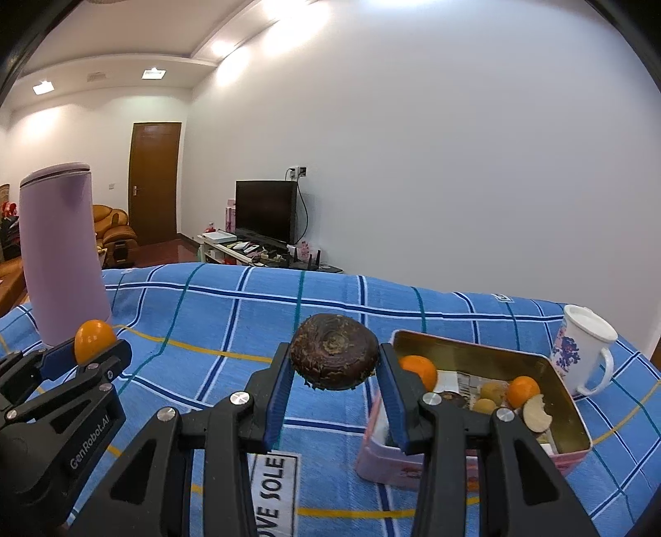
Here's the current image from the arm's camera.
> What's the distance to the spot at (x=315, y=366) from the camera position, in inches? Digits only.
3.9
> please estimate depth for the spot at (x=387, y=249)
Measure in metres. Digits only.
1.418
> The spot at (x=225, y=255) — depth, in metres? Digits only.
1.977
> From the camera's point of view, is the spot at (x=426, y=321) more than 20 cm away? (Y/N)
Y
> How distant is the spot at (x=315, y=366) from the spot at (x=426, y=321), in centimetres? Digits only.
23.7
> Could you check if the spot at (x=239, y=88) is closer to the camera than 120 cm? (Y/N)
N
